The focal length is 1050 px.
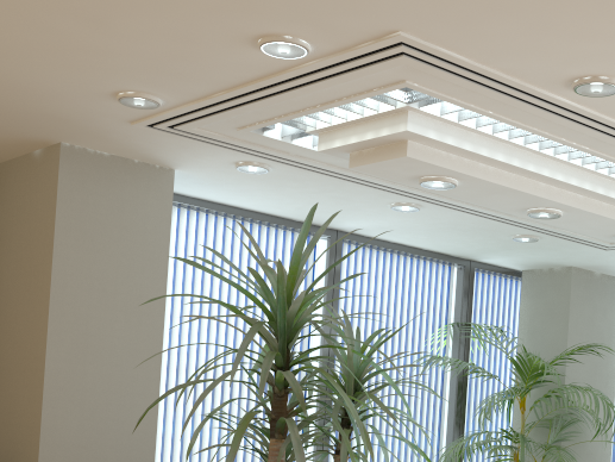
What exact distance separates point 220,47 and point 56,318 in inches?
96.9

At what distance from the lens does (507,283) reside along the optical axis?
10194 mm

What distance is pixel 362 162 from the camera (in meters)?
5.82

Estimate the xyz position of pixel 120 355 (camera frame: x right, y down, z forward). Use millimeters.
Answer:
(-1185, 790, 6718)

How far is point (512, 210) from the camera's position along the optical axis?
6.61 meters

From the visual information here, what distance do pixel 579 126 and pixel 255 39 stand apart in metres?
1.77

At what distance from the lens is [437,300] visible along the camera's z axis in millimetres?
9579

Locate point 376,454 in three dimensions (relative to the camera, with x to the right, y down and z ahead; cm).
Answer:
(59, 193, 898)

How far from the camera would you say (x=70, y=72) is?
5.28m

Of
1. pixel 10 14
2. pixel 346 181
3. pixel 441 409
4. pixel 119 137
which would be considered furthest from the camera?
pixel 441 409

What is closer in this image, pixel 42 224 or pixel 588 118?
pixel 588 118

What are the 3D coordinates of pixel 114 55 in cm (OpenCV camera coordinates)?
(-86, -77, 498)

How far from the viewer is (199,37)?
466 cm

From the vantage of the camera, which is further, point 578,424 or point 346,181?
point 578,424

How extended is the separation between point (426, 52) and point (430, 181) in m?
1.45

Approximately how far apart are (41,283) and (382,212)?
103 inches

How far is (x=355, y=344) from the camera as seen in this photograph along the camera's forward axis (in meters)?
2.91

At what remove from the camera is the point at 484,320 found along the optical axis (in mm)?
10024

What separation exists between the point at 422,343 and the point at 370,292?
0.78m

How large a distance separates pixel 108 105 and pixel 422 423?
4.75 m

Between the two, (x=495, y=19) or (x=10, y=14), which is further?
(x=10, y=14)

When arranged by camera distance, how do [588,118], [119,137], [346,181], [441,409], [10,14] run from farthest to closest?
[441,409] → [346,181] → [119,137] → [588,118] → [10,14]

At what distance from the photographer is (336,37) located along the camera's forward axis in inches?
178
